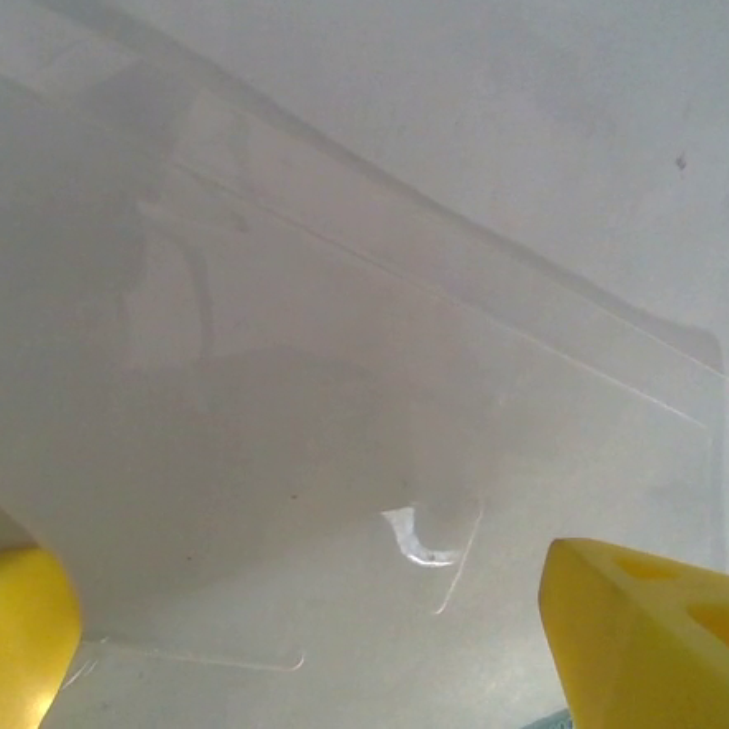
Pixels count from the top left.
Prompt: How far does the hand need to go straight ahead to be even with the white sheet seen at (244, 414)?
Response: Approx. 0.007 meters

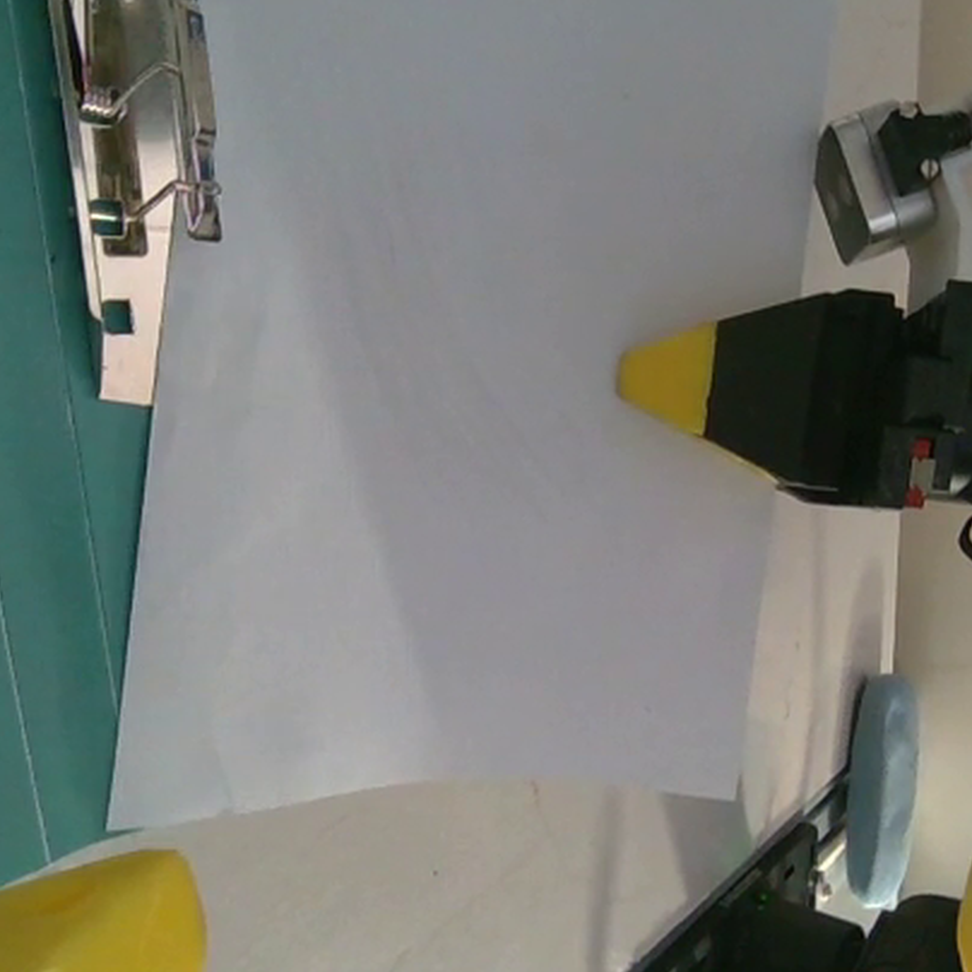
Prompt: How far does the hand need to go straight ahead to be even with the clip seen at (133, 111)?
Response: Approx. 0.159 meters

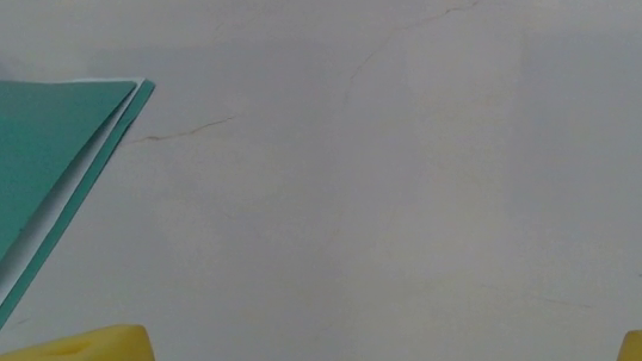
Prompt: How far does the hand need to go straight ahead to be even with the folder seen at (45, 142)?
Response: Approx. 0.171 meters

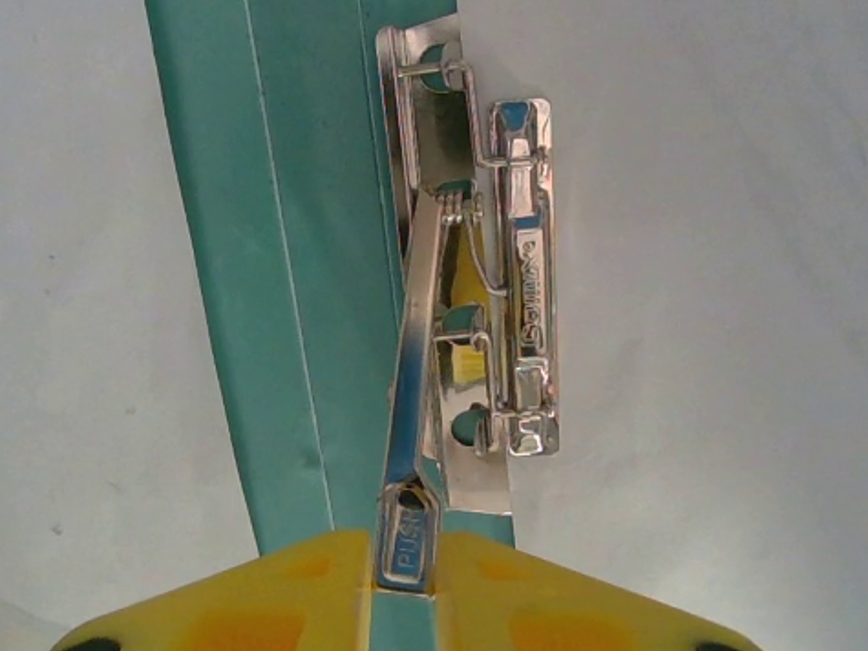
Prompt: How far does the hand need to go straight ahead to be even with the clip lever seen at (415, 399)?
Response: Approx. 0.017 meters

